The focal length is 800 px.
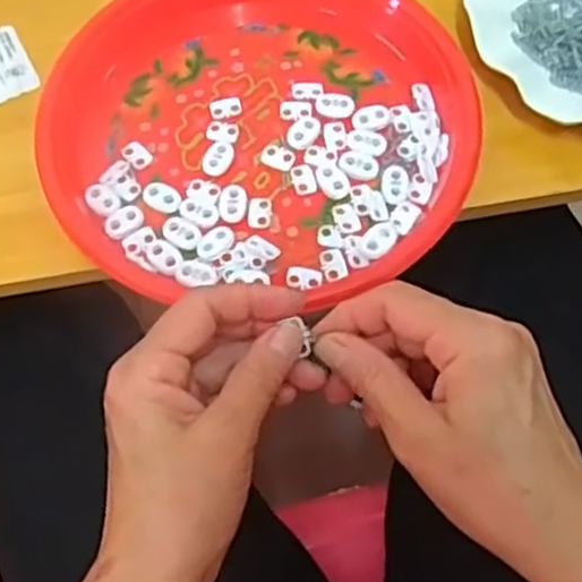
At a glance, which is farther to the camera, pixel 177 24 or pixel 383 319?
pixel 177 24

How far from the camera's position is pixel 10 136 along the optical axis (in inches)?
18.16

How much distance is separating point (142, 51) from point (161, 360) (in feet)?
0.787

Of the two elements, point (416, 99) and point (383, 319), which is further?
point (416, 99)

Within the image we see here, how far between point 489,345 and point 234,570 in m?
0.264

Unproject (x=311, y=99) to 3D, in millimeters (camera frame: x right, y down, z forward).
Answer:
(12, -113, 463)

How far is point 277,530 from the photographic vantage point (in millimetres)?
520

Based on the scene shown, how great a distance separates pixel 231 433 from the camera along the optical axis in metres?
0.301

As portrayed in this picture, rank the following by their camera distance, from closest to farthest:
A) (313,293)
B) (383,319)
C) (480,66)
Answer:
1. (383,319)
2. (313,293)
3. (480,66)

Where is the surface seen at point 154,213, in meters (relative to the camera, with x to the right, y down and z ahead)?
(-0.075, -0.043, 0.432)

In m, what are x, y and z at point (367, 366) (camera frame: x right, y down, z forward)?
(0.031, 0.031, 0.332)

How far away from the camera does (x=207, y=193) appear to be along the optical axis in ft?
1.434

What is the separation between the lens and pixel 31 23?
0.496m

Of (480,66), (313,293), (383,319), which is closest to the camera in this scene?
(383,319)

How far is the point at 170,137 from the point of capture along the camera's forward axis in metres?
0.456

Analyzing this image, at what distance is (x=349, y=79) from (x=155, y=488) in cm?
27.9

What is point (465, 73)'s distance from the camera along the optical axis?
1.461ft

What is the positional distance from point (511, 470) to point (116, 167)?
269mm

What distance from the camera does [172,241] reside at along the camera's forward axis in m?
0.424

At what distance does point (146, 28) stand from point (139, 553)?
316mm

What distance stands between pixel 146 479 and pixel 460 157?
0.794 feet

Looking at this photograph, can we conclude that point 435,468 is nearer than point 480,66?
Yes

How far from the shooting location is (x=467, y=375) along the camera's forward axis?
12.00 inches
